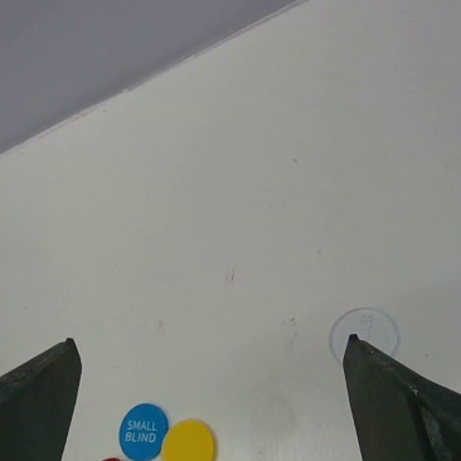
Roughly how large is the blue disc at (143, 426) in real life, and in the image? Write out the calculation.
True span ≈ 4.8 cm
Opposite edges: (133, 458), (151, 405)
Span in pixels = √((151 − 133)² + (458 − 405)²) = 56 px
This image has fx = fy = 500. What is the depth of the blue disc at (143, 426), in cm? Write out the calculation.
Depth = focal length × true span ÷ span in pixels = 500 × 4.8 ÷ 56 = 42.9 cm
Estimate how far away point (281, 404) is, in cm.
38.8
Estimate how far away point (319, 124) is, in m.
0.482
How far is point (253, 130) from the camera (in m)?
0.518
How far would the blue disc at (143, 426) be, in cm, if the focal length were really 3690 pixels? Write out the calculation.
Depth = focal length × true span ÷ span in pixels = 3690 × 4.8 ÷ 56 = 316.3 cm
